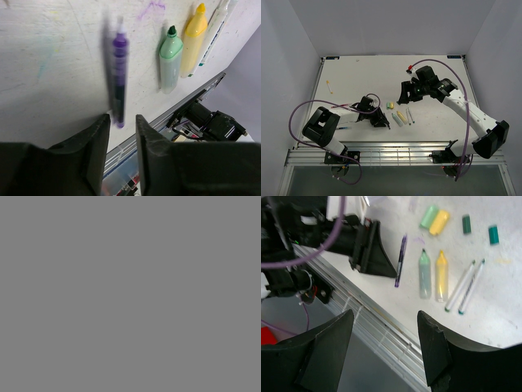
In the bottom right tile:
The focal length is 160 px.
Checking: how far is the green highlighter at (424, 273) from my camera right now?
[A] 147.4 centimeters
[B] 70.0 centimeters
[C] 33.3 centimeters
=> [C] 33.3 centimeters
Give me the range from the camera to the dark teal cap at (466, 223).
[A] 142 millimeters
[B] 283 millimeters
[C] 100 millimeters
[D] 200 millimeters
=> [B] 283 millimeters
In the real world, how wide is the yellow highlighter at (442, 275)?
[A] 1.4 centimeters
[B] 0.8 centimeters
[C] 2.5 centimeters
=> [C] 2.5 centimeters
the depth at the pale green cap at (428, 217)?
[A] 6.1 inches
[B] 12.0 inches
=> [B] 12.0 inches
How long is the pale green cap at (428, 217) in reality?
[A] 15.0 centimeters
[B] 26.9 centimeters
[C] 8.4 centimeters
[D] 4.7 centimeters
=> [D] 4.7 centimeters
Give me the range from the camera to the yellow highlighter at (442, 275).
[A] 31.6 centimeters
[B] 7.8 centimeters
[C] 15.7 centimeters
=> [A] 31.6 centimeters
